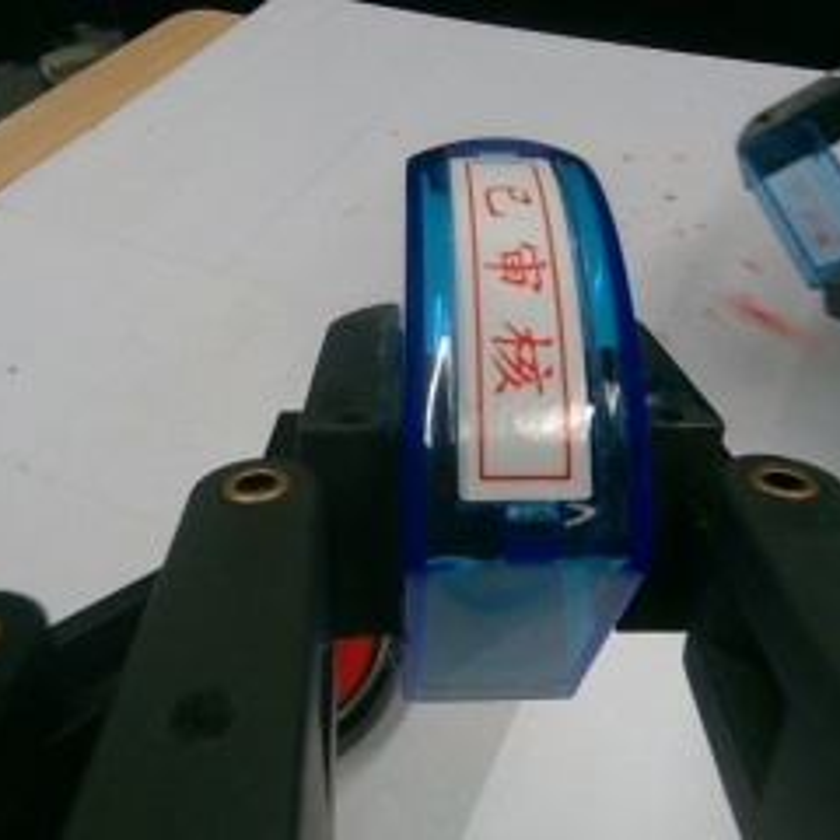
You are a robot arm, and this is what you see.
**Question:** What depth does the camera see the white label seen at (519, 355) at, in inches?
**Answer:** Depth: 3.1 inches.

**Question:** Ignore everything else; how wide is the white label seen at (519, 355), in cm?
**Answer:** It's about 1.2 centimetres across.

